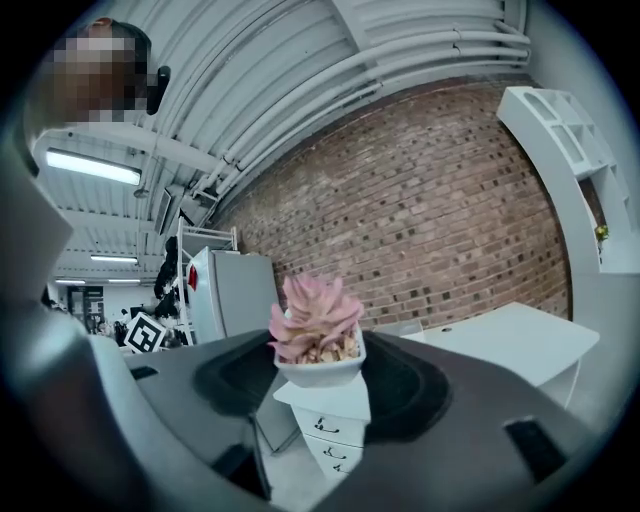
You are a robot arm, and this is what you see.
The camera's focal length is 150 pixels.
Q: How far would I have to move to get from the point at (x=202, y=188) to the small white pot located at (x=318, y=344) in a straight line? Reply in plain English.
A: Just about 88.3 inches.
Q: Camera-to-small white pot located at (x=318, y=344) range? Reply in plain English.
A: That's 2.8 inches.
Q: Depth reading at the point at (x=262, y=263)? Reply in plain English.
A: 45.7 inches.
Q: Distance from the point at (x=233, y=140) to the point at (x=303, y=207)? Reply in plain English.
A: It comes to 51.8 inches.
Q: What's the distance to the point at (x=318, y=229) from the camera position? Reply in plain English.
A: Roughly 44.5 inches from the viewpoint.
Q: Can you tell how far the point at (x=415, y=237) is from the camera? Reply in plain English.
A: I'd say 31.7 inches.
